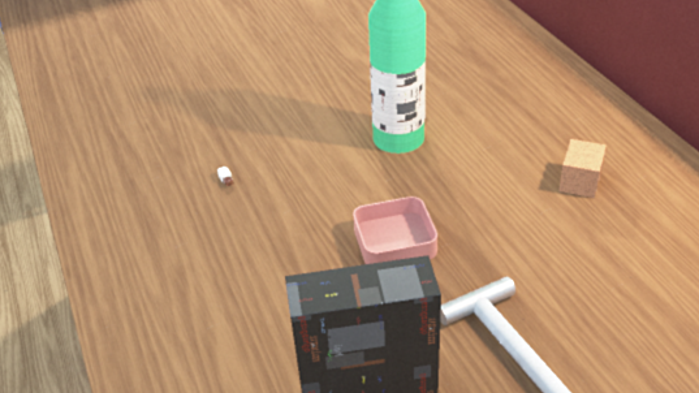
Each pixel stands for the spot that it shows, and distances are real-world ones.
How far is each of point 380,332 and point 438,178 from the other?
50.5 centimetres

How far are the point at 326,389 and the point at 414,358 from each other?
10.7 centimetres

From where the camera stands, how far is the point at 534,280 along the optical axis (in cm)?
118.4

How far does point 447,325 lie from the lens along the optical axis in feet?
3.703

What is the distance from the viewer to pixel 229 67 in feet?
5.435

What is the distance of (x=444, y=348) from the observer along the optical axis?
43.32 inches

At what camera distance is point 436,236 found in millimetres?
1214

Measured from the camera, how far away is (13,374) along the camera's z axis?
7.565 ft

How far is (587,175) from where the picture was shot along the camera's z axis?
128.6cm

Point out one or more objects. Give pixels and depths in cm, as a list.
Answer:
- hammer (531,363): 104.4 cm
- box (366,344): 91.2 cm

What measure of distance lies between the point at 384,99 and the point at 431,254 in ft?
0.927

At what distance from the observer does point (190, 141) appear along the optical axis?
1477mm

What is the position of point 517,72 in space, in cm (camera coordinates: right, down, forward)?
(31.4, -23.2, 158.9)

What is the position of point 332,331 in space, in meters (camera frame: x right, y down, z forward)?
(-0.018, 0.143, 0.890)
